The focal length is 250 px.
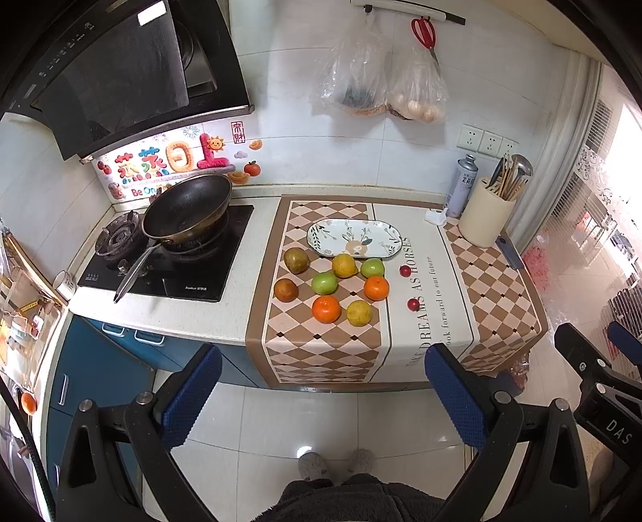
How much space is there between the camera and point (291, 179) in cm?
83.8

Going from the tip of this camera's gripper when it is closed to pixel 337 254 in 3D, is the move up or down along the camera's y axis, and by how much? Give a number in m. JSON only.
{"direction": "up", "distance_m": 0.085}

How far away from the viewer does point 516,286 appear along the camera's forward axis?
2.028 feet

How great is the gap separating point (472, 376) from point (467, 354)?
62.6cm

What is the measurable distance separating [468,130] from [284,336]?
0.850 meters

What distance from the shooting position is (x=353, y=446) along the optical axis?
0.981 meters

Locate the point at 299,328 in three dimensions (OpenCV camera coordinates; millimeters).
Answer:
(-52, 128, 553)

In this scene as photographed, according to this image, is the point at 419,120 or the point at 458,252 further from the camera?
the point at 458,252

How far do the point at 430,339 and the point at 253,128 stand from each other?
80.0 centimetres

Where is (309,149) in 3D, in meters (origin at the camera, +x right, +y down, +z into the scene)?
(-0.045, -0.408, 0.741)

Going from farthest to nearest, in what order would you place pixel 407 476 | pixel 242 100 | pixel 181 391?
1. pixel 407 476
2. pixel 242 100
3. pixel 181 391

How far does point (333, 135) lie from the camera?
2.290ft

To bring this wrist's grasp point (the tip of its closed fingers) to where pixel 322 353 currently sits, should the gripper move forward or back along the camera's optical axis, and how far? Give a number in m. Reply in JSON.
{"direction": "forward", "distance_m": 0.415}

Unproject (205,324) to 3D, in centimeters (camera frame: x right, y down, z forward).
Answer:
(-29.1, 12.9, 55.3)

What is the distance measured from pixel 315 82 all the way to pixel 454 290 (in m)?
0.699

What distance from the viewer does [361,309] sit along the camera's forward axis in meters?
0.534

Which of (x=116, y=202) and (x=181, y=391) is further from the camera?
(x=116, y=202)

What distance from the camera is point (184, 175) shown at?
2.629 feet

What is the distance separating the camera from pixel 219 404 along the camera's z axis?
3.596 ft

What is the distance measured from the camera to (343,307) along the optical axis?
0.588 meters

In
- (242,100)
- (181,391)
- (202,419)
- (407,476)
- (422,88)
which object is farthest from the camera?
(202,419)

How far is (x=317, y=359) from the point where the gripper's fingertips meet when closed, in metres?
0.474

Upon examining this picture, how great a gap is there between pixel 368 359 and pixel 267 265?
367 millimetres

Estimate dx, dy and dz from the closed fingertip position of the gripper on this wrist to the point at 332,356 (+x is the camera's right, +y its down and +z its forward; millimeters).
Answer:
(24, 164, 429)

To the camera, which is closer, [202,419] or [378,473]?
[378,473]

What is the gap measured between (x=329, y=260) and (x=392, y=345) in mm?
289

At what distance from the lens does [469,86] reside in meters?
0.493
